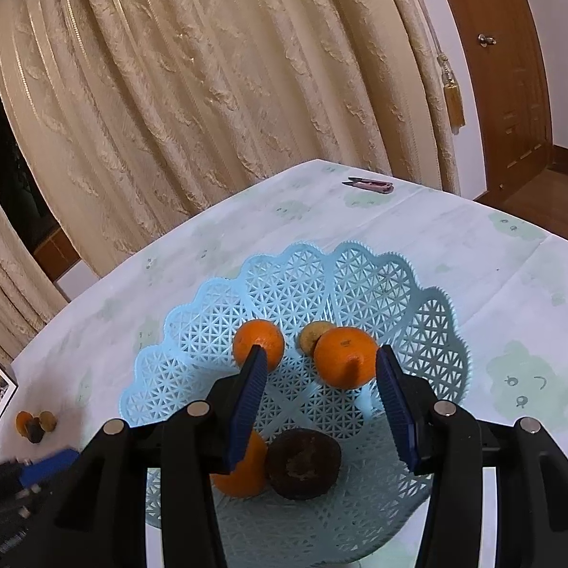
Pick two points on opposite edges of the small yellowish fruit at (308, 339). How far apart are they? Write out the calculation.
True size ≈ 2.5 cm
Edges: (301, 350), (323, 321)
Size in the image = √((323 - 301)² + (350 - 321)²) = 36 px
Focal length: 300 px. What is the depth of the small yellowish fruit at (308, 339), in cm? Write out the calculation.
Distance from the camera = focal length × true size / size in the image = 300 × 2.5 / 36 = 20.8 cm
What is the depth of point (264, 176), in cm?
70.0
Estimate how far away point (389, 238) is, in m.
0.291
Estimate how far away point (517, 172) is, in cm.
143.6
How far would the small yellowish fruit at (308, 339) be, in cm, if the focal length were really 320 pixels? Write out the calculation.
Distance from the camera = focal length × true size / size in the image = 320 × 2.5 / 36 = 22.2 cm
